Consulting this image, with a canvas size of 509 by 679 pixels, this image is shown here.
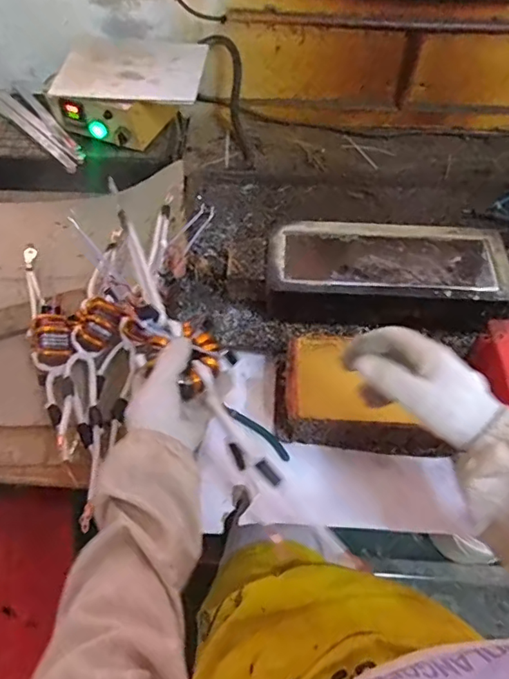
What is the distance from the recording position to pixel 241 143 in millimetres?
1033

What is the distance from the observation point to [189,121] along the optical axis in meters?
1.082

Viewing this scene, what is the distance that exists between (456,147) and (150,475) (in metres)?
0.958

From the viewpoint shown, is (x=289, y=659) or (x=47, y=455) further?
(x=47, y=455)

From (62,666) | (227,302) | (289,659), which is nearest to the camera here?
(62,666)

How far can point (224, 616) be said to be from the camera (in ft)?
1.903

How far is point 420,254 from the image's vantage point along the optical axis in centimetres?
73.1

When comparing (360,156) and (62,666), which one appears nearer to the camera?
(62,666)

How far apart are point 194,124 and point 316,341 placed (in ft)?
2.110

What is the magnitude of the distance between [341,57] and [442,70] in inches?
8.03

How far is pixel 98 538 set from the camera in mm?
401

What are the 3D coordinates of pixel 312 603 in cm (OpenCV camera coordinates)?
(6.4, 29.2, 56.5)

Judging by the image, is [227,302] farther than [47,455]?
Yes

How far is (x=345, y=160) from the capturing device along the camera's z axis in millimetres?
1022

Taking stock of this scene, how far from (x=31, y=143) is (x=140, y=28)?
31.1cm

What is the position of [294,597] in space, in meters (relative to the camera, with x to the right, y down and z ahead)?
(0.044, 0.289, 0.573)

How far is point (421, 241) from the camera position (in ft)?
2.445

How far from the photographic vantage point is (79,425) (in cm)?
64.5

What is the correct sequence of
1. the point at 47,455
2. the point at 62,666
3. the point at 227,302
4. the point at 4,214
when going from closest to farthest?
the point at 62,666, the point at 47,455, the point at 227,302, the point at 4,214

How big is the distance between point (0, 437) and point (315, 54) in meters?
0.899

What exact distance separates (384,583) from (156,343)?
14.81 inches

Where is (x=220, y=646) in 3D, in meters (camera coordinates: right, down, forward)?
(-0.037, 0.329, 0.548)

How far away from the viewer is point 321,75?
3.441 ft
